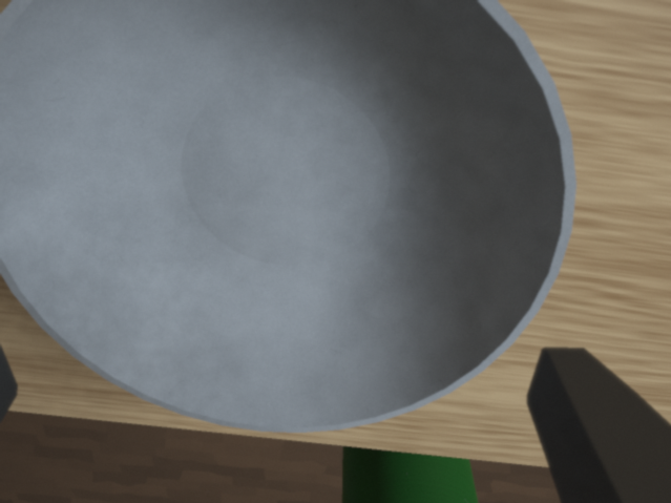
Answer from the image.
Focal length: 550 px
Question: how far the spot at pixel <48, 230> from the bowl at <280, 197>
Answer: 78 millimetres

Question: what's the gap in depth from the bowl at <280, 197> to the spot at pixel <348, 434>
Answer: 80 millimetres

Question: Relative to the camera, is the spot at pixel <48, 230> nearer than the spot at pixel <101, 462>?
Answer: Yes

Question: Tell me how far into the scene the spot at pixel <418, 23> sits, measured from the camera.
Answer: 150 millimetres

Question: Find the distance between the spot at pixel <418, 23> and the spot at pixel <414, 62>.
Answer: 16 millimetres

Question: Distance between the spot at pixel <101, 462> and the spot at pixel <30, 19> please
Answer: 1377 millimetres

